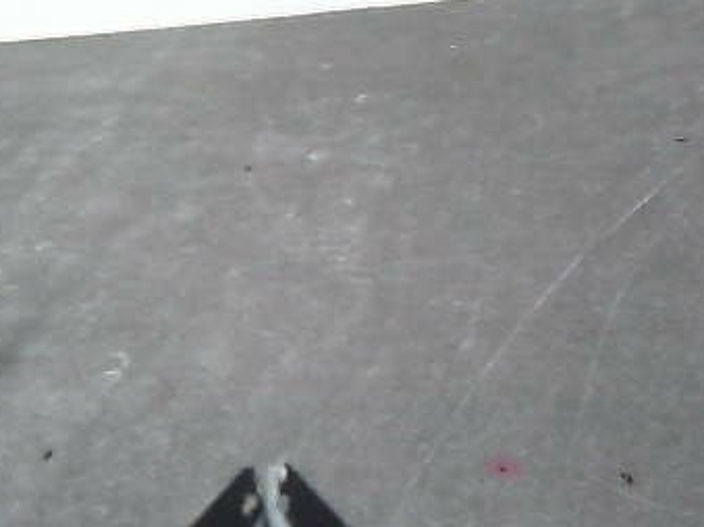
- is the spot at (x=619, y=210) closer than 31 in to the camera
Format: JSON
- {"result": true}
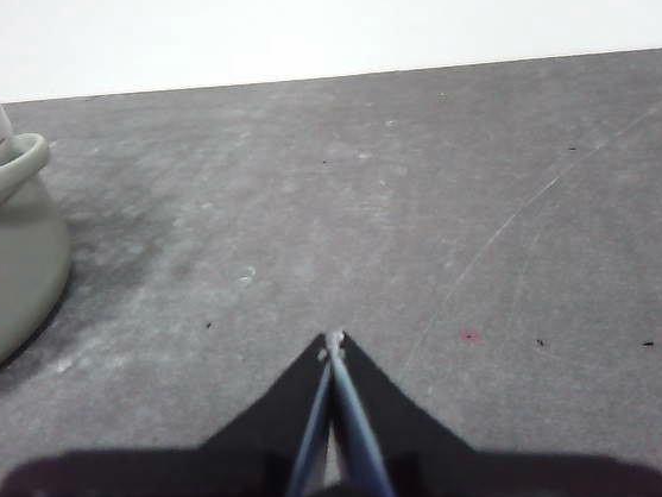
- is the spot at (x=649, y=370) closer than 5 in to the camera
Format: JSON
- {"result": false}
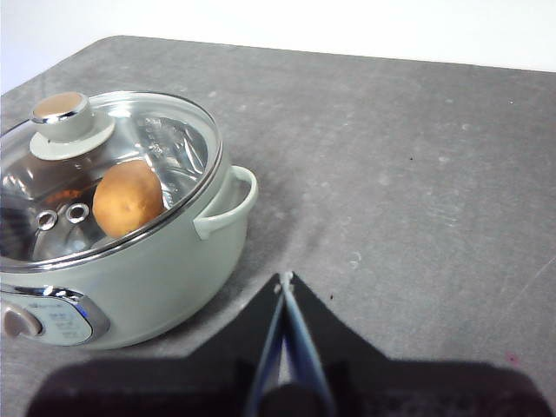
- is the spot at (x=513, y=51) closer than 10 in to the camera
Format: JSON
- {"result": false}
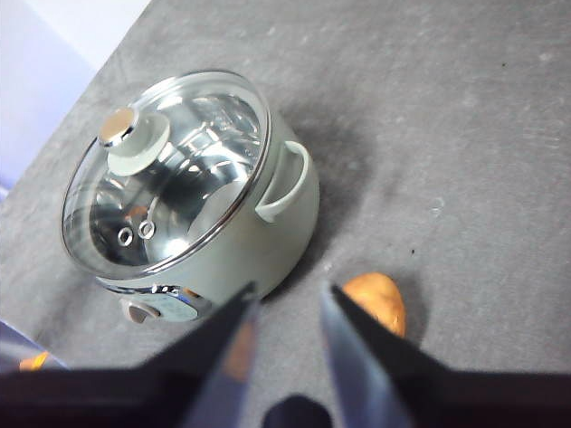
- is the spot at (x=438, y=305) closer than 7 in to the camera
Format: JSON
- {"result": false}
